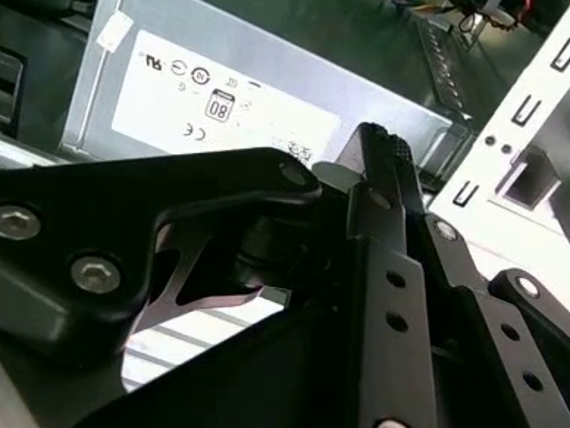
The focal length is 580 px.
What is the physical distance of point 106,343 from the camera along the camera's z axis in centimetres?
7.4

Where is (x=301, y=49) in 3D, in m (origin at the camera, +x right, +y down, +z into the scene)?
(0.006, -0.058, 0.203)

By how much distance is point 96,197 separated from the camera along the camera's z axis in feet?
0.291

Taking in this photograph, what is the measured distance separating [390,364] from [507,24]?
16.9 cm

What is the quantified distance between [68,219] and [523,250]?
0.407 m

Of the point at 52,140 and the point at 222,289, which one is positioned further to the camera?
the point at 52,140

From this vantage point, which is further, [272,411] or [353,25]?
[353,25]

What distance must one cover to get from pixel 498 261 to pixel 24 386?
415mm

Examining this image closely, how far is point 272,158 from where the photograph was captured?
11.7cm

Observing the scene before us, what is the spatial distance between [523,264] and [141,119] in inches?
12.91

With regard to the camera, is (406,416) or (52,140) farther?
(52,140)

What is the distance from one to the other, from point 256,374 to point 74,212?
34 mm

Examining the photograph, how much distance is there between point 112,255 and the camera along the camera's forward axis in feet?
0.261

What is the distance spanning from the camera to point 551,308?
0.349ft

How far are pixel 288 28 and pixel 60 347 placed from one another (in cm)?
16.6

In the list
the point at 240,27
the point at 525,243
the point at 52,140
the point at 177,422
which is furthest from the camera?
the point at 525,243

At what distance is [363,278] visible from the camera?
0.089 m

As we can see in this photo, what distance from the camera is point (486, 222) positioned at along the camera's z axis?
0.419 meters

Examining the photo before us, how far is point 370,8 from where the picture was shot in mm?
306

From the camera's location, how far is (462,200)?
0.212 m

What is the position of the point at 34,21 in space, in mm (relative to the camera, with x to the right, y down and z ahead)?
(-148, -114, 353)

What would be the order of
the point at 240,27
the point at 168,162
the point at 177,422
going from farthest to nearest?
1. the point at 240,27
2. the point at 168,162
3. the point at 177,422

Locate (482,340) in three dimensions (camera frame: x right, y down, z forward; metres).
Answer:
(0.030, 0.019, 0.086)
